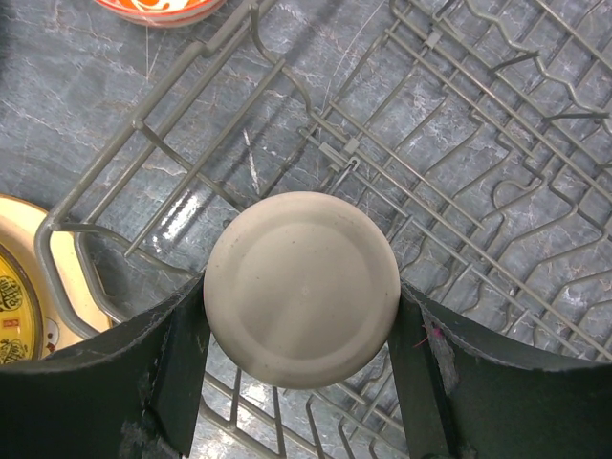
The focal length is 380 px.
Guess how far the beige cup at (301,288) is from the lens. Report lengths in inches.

4.5 inches

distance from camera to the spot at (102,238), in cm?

25.5 centimetres

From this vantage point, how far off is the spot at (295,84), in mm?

272 millimetres

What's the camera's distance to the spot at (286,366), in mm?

113 millimetres

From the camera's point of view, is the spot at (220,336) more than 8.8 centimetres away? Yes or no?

yes

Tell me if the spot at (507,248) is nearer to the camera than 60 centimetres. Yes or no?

yes

